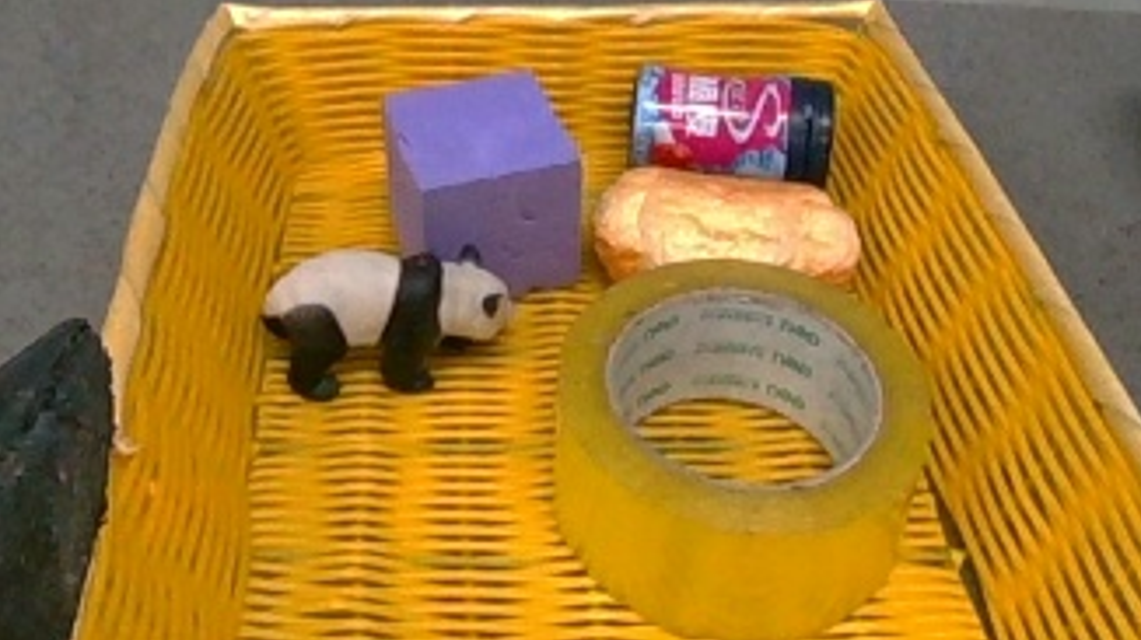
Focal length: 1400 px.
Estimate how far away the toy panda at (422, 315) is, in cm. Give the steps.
True span ≈ 7.8 cm
Edge pixels: (272, 331), (509, 306)
Span in the image = √((509 - 272)² + (331 - 306)²) = 238 px
Distance = focal length · true span / span in the image = 1400 · 7.8 / 238 = 45.9 cm
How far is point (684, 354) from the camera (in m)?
0.457
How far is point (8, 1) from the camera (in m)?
0.686
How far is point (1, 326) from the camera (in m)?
0.495
